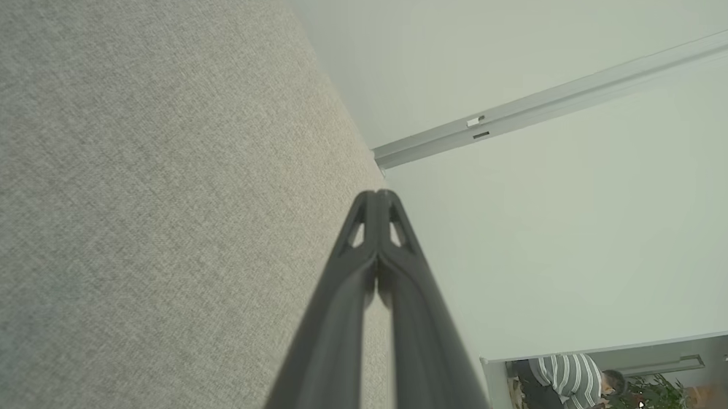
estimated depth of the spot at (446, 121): 69cm
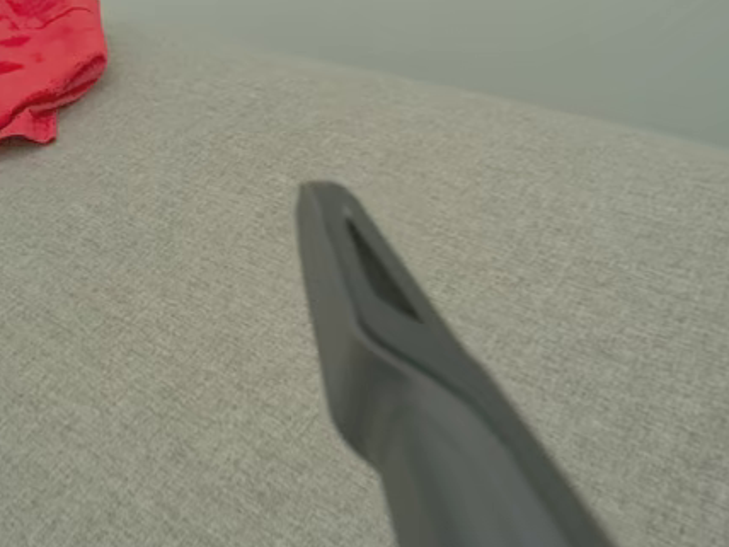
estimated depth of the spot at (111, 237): 33cm
